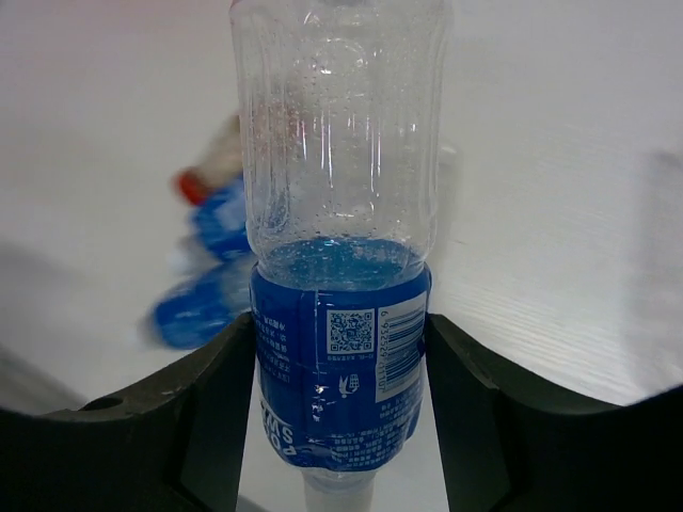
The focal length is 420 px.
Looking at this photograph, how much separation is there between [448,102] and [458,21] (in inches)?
3.21

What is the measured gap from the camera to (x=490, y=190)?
0.350 meters

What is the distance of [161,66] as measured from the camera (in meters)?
0.476

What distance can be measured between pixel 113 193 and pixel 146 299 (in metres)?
0.131

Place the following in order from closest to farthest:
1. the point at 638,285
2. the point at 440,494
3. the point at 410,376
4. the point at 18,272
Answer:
the point at 440,494 → the point at 410,376 → the point at 638,285 → the point at 18,272

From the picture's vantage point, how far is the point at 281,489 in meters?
0.103

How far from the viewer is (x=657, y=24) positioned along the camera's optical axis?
33.7 centimetres

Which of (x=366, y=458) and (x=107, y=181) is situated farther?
(x=107, y=181)

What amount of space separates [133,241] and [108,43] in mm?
261

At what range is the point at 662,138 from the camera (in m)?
0.321

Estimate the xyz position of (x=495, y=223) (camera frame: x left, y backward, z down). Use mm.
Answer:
(-122, -344, -29)

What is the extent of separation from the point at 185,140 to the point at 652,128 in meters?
0.431

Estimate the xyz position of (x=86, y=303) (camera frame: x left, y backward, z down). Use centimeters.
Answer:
(27.8, -44.5, 4.8)

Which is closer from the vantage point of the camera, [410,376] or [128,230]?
[410,376]

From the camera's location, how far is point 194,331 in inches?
13.29

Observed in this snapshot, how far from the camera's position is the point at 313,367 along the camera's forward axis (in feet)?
0.383

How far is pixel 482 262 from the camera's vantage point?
34.2 centimetres

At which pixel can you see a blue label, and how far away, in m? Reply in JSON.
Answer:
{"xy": [339, 320], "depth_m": 0.114}
